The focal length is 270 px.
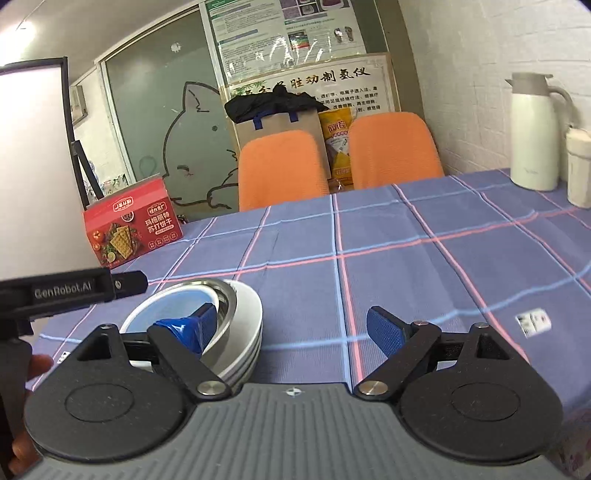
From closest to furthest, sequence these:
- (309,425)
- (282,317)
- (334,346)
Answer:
(309,425), (334,346), (282,317)

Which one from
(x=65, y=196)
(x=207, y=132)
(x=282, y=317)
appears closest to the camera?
(x=282, y=317)

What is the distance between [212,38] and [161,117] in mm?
591

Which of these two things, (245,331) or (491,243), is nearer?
(245,331)

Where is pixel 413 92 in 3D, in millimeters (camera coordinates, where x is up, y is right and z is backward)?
(807, 628, -1233)

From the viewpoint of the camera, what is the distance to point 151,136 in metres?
1.518

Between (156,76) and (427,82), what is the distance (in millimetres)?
1560

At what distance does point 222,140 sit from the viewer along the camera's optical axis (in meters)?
1.508

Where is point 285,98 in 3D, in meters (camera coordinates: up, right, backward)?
(0.697, -0.055, -1.208)

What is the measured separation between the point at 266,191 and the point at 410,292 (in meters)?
0.850

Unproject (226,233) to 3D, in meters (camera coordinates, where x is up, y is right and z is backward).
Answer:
(0.017, -0.150, -0.576)

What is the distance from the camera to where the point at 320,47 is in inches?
46.35

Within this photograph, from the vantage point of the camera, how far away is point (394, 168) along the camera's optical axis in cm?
98.6

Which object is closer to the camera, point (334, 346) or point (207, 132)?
point (334, 346)

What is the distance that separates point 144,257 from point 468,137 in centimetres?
115.0

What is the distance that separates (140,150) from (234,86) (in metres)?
0.788

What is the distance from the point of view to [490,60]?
53.8 centimetres

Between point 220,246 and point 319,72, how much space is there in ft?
3.885

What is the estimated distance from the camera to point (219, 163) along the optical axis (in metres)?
1.578

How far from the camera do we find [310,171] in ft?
3.275

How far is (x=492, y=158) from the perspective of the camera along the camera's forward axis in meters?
0.735

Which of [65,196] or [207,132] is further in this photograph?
[207,132]

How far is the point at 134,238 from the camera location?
560 millimetres
